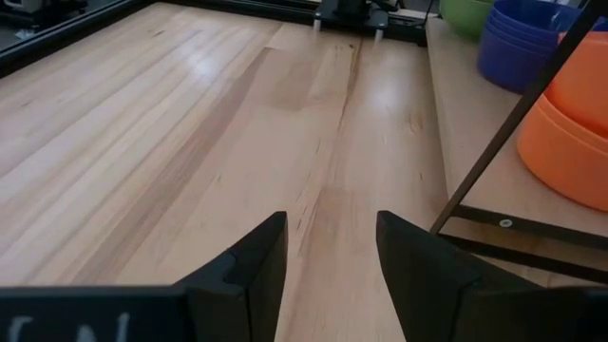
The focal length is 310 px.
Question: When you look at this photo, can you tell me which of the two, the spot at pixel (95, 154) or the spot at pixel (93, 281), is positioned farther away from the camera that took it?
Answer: spot at pixel (95, 154)

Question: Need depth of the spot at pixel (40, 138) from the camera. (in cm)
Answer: 28.3

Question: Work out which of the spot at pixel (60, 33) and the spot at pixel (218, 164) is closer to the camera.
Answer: spot at pixel (218, 164)

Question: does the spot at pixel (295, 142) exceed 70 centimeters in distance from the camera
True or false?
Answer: False.

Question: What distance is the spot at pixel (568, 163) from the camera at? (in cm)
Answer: 20.1

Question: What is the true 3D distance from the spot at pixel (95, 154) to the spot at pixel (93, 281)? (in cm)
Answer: 13.0

